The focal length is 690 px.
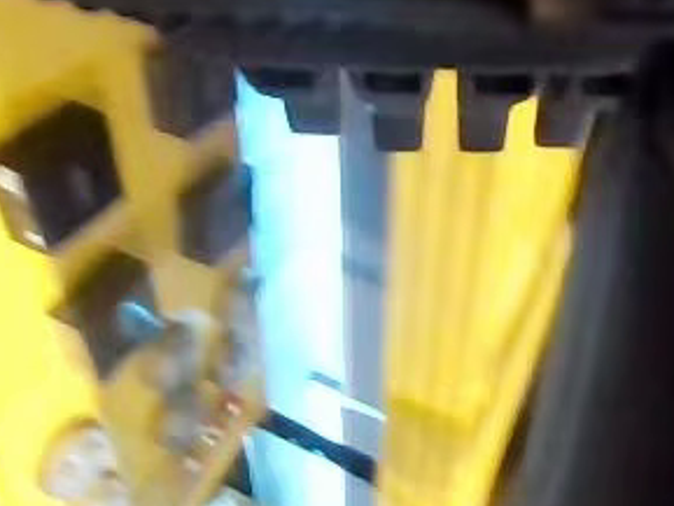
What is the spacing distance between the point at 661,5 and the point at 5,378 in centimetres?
94.4

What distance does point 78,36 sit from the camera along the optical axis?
78.9 cm

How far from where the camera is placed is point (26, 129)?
2.501ft

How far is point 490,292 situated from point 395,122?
7.47 inches

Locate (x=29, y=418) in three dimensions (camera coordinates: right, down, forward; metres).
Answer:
(-0.370, 0.200, 0.950)

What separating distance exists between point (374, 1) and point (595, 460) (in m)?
0.043

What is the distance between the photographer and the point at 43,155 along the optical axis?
29.74 inches

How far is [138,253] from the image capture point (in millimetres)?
1015

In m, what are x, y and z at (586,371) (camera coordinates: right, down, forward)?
(0.022, 0.010, 0.059)

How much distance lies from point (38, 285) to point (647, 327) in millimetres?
906

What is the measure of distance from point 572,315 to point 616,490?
15 millimetres

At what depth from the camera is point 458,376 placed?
0.338 metres

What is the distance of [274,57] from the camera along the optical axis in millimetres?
78

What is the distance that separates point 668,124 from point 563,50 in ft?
0.051

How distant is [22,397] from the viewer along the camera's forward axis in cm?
92.6

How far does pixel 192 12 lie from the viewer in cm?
6.4

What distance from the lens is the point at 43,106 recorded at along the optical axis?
0.781 m

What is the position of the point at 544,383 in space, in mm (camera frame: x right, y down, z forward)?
(21, 13, 68)
